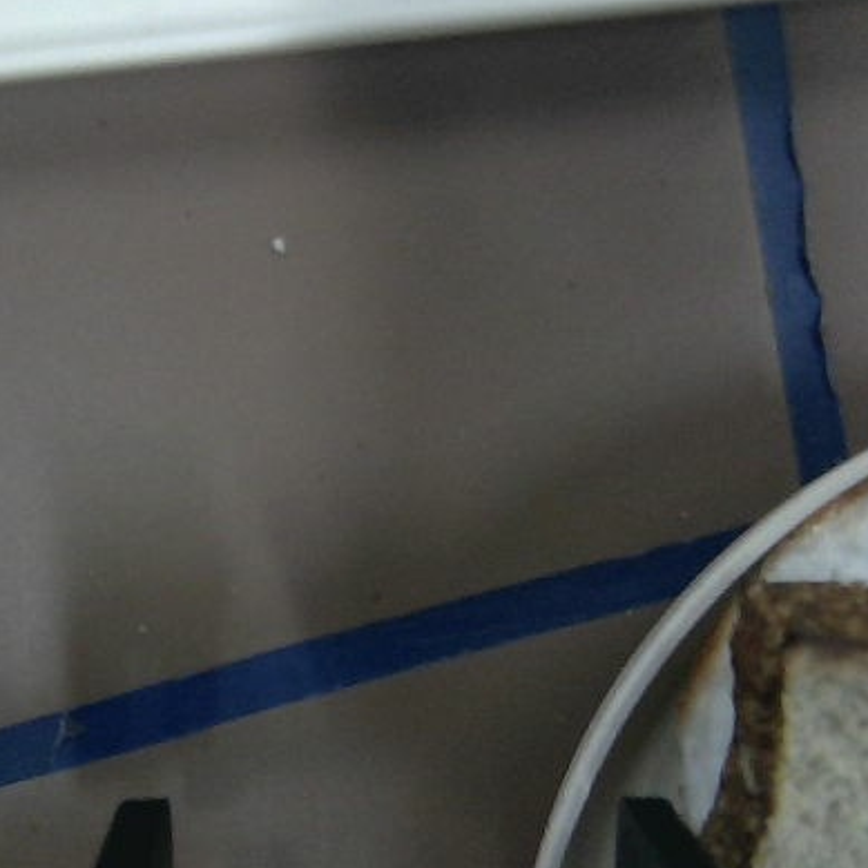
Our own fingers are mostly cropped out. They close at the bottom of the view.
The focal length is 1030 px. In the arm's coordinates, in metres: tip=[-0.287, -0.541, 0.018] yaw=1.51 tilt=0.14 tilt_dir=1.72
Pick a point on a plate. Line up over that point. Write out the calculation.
Plate: pixel (628, 755)
Spot straight below the gripper: (363, 794)
Error right in the image: about 0.042 m
Error up in the image: about 0.010 m
Image right, in the arm's axes = (cos(yaw), sin(yaw)) = (cos(1.51), sin(1.51)) = (0.061, 0.998)
Image up, in the arm's axes = (-sin(yaw), cos(yaw)) = (-0.998, 0.061)
Move = error right * image right + error up * image up = 0.042 * (0.061, 0.998) + 0.010 * (-0.998, 0.061) = (-0.007, 0.043) m
Goal = tip + move = (-0.287, -0.541) + (-0.007, 0.043) = (-0.294, -0.498) m
Length of the move = sqrt((-0.007)^2 + 0.043^2) = 0.044 m
Lined up before moving (within 0.02 m)? 0.044 >= 0.02, so no
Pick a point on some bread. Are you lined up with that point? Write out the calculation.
Bread: pixel (851, 703)
Spot straight below the gripper: (363, 794)
Error right in the image: about 0.060 m
Error up in the image: about 0.027 m
Image right, in the arm's axes = (cos(yaw), sin(yaw)) = (cos(1.51), sin(1.51)) = (0.061, 0.998)
Image up, in the arm's axes = (-sin(yaw), cos(yaw)) = (-0.998, 0.061)
Move = error right * image right + error up * image up = 0.060 * (0.061, 0.998) + 0.027 * (-0.998, 0.061) = (-0.023, 0.062) m
Goal = tip + move = (-0.287, -0.541) + (-0.023, 0.062) = (-0.310, -0.479) m
Length of the move = sqrt((-0.023)^2 + 0.062^2) = 0.066 m
Lined up (within 0.02 m)? 0.066 >= 0.02, so no
